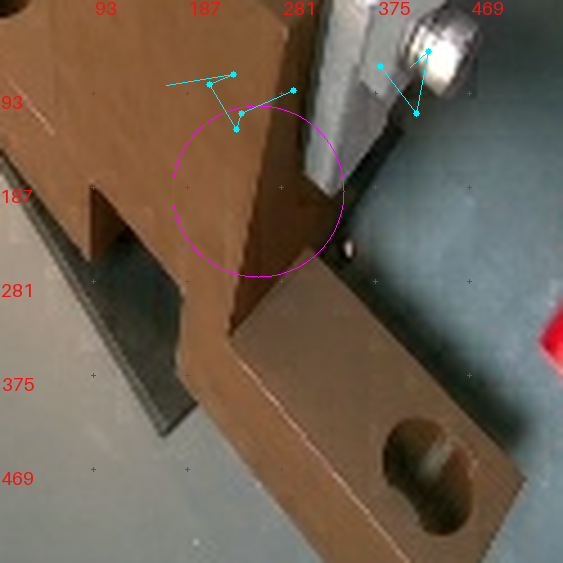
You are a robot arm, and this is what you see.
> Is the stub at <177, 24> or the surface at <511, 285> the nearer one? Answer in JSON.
{"result": "stub at <177, 24>"}
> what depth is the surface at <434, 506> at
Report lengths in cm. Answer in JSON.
{"result_cm": 17.4}
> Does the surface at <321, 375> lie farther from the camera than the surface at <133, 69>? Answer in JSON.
{"result": true}
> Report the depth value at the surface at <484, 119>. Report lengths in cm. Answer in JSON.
{"result_cm": 19.5}
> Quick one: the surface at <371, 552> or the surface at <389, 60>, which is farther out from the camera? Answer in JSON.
{"result": "surface at <371, 552>"}
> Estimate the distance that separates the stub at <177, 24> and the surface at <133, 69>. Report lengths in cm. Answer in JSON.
{"result_cm": 1.9}
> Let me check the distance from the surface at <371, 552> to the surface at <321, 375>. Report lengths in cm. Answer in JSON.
{"result_cm": 2.9}
